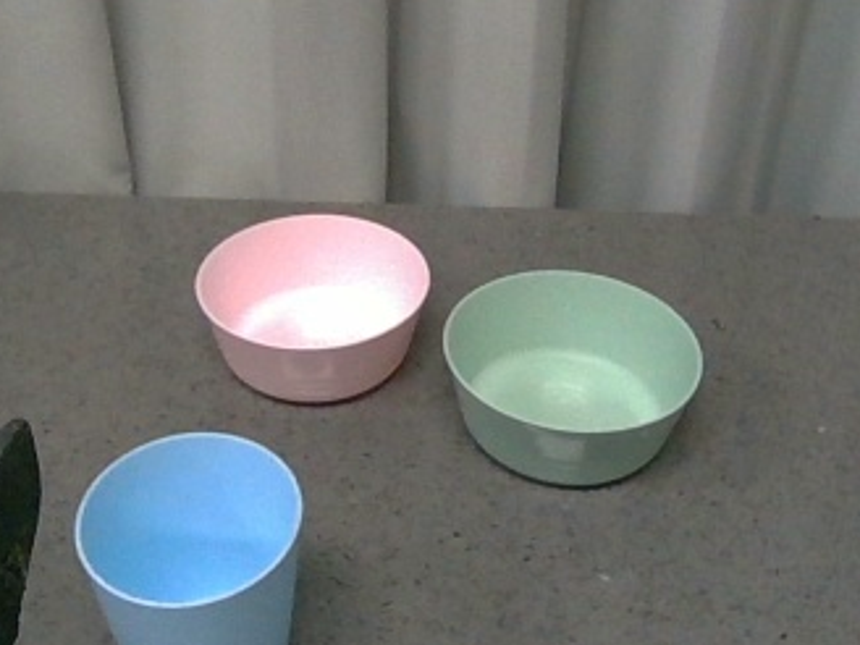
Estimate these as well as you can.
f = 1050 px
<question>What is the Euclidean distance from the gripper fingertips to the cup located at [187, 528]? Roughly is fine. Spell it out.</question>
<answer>Thirty-three centimetres.</answer>
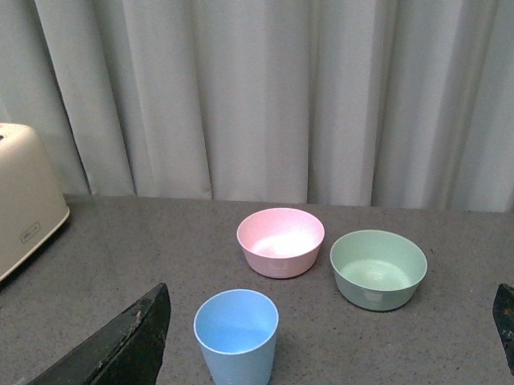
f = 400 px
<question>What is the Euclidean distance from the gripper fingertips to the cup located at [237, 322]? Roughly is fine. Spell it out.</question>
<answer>Thirty-three centimetres.</answer>
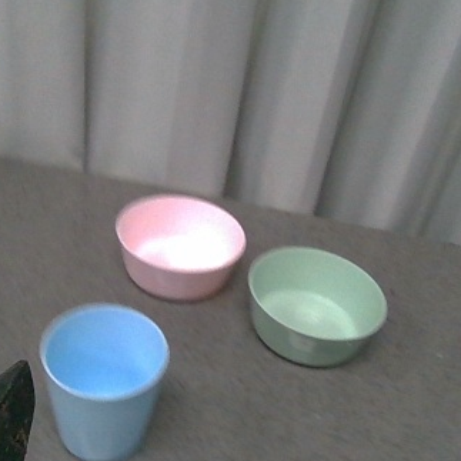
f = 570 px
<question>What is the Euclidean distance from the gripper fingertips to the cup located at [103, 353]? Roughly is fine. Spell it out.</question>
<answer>Thirty-one centimetres.</answer>
